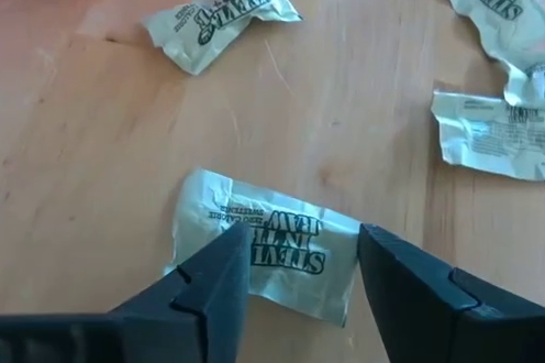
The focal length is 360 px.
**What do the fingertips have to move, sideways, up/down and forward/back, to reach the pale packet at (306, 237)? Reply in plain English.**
The end effector reaches the pale packet at (306, 237) with its fingertips after moving 0.2 cm to the left, 0.2 cm up and 0.1 cm forward.

